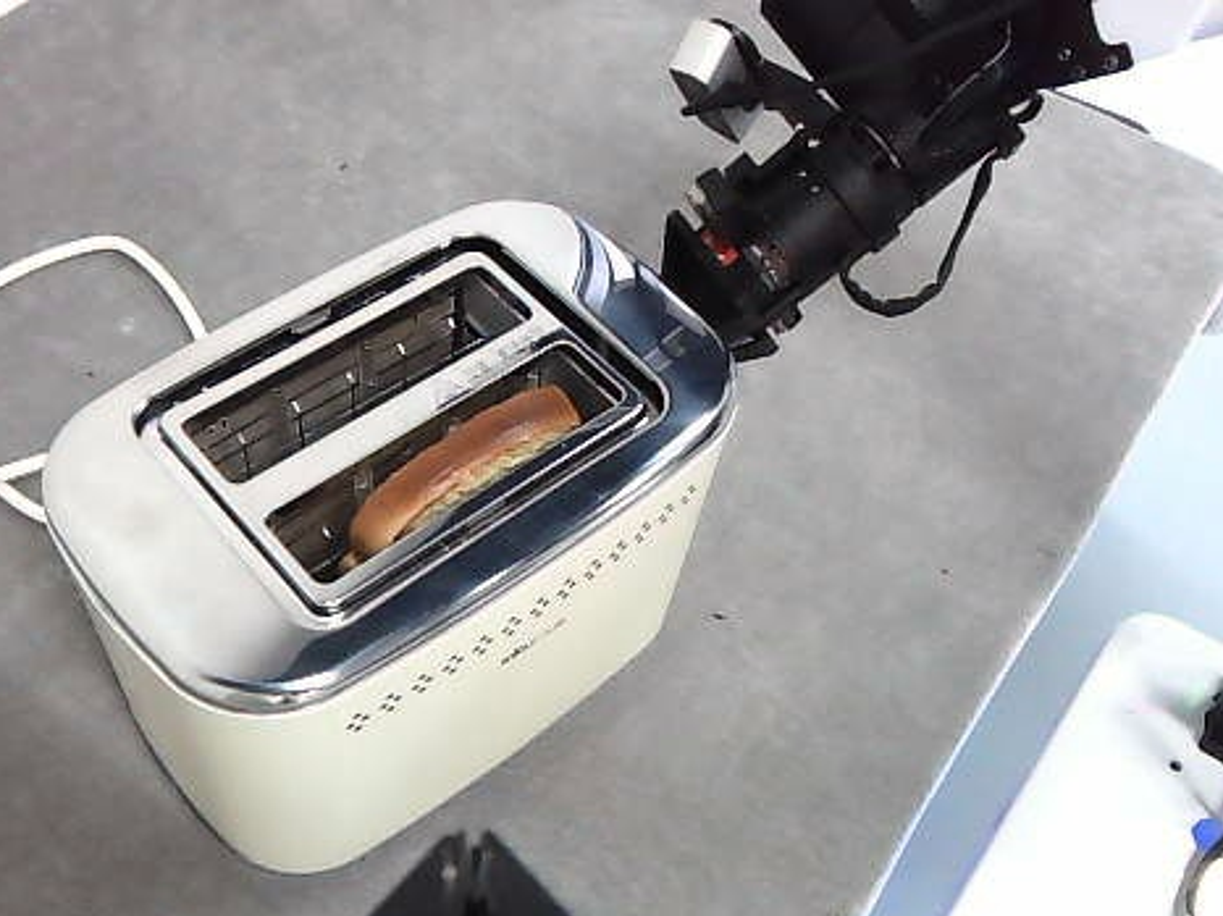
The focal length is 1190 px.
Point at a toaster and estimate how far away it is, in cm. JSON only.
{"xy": [318, 694], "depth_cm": 37.4}
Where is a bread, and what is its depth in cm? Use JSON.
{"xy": [520, 426], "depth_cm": 42.3}
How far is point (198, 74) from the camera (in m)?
0.801
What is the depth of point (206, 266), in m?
0.712
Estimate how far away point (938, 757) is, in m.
0.569
